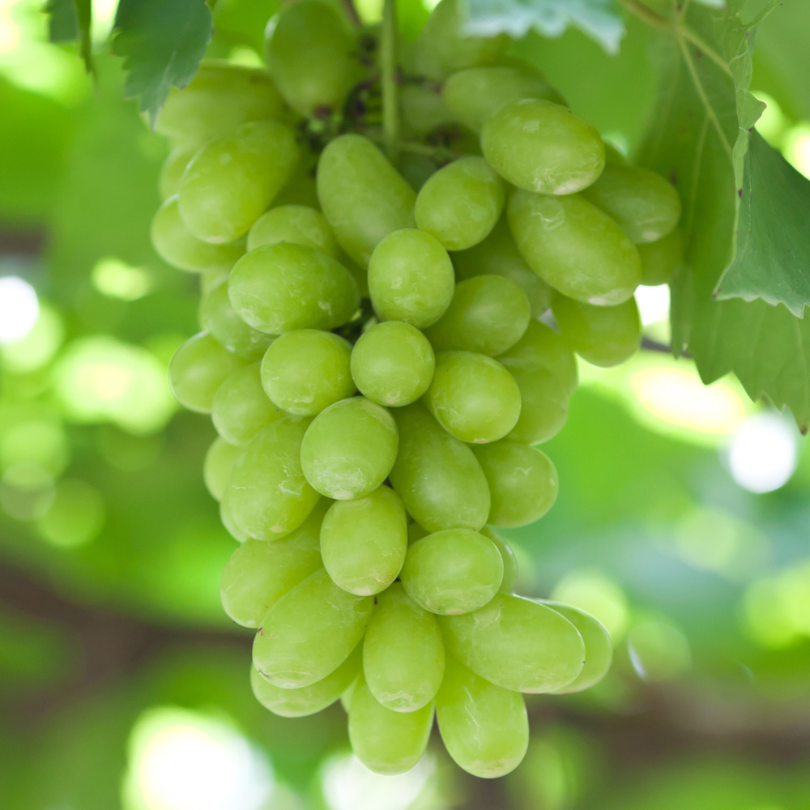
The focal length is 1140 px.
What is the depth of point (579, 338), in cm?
25.5
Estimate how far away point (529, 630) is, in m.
0.21
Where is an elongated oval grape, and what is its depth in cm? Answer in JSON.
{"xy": [517, 644], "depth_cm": 21.4}
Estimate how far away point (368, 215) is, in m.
0.23
